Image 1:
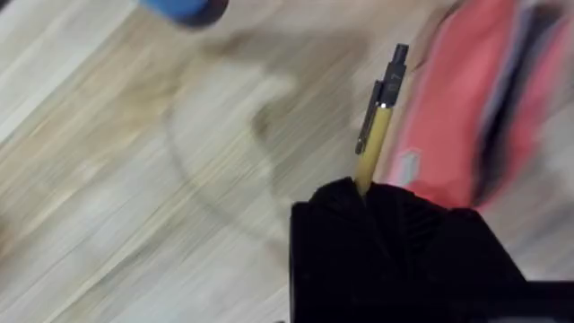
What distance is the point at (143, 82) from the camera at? Around 343 mm
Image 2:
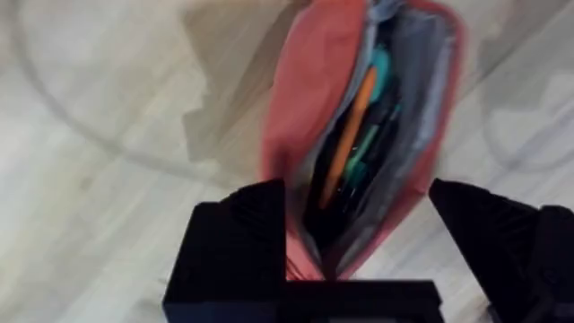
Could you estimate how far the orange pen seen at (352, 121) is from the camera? Around 228 mm
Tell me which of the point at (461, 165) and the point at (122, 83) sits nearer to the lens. The point at (122, 83)
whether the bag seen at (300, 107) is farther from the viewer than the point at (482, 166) Nope
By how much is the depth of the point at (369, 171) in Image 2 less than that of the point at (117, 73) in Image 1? 104 mm
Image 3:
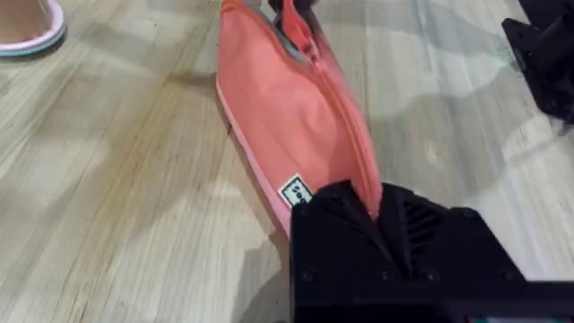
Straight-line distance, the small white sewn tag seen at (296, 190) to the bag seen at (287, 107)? Around 52 mm
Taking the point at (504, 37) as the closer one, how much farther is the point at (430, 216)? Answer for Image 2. Around 69 mm
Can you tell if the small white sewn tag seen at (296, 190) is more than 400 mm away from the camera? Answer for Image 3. Nope
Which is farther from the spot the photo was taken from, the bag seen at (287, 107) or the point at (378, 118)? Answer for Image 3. The point at (378, 118)
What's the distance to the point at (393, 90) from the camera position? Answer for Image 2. Around 218 mm
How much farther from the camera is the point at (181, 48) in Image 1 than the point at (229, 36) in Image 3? 112 mm
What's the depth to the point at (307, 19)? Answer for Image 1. Around 330 mm
